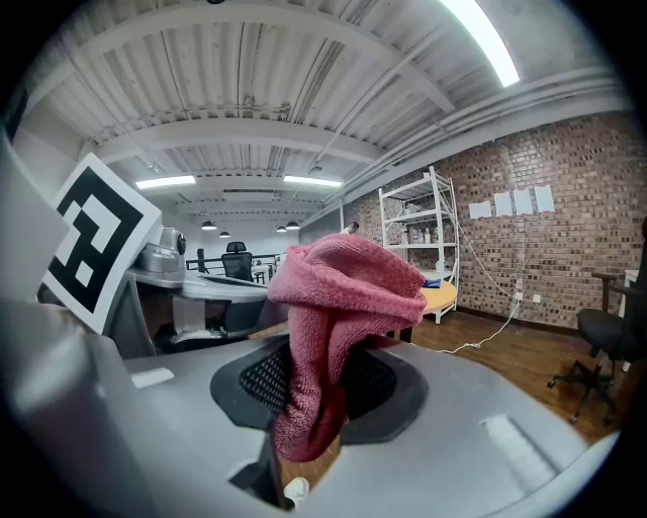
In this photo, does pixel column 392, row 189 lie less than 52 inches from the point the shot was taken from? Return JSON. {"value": false}
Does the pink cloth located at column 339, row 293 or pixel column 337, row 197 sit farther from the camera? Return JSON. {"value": "pixel column 337, row 197"}
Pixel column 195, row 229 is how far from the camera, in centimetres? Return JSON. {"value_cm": 447.8}
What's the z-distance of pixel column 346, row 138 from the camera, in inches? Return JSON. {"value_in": 87.9}
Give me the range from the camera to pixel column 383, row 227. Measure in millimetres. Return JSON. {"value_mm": 2397}
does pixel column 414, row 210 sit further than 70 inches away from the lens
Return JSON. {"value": true}
